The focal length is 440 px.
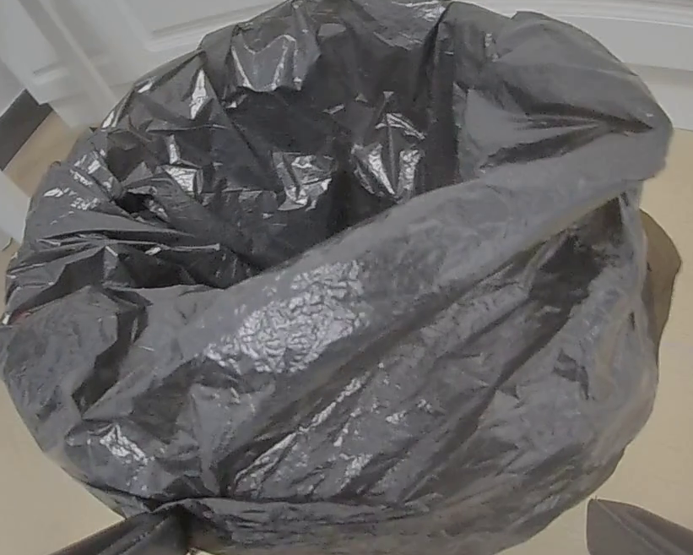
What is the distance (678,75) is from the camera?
33.1 centimetres

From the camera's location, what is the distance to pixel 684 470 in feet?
0.770

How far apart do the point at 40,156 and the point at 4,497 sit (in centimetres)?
76.1

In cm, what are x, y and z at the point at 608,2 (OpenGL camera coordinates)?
(22.6, 24.4, -30.9)

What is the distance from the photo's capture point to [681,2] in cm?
27.3

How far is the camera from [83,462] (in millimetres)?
82

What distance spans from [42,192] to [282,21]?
131 mm

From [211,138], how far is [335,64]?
0.067 m

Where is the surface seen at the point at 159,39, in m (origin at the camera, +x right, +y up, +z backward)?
(-0.268, 0.337, -0.555)

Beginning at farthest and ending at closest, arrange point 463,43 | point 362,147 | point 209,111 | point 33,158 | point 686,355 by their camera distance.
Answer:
point 33,158
point 686,355
point 362,147
point 209,111
point 463,43

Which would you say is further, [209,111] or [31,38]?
[31,38]

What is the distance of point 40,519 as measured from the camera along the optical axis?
37.4 centimetres

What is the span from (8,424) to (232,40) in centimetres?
55.3

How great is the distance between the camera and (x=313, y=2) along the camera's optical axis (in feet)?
0.606

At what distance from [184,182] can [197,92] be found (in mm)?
42

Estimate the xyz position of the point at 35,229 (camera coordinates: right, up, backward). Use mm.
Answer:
(-126, 20, -156)

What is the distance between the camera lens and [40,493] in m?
0.392

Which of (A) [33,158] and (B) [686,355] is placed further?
(A) [33,158]

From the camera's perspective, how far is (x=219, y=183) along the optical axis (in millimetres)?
202

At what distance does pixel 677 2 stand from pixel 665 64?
0.065 meters

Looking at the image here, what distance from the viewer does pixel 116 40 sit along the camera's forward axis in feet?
1.911

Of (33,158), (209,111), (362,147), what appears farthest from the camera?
(33,158)

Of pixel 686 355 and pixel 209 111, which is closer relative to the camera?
pixel 209 111
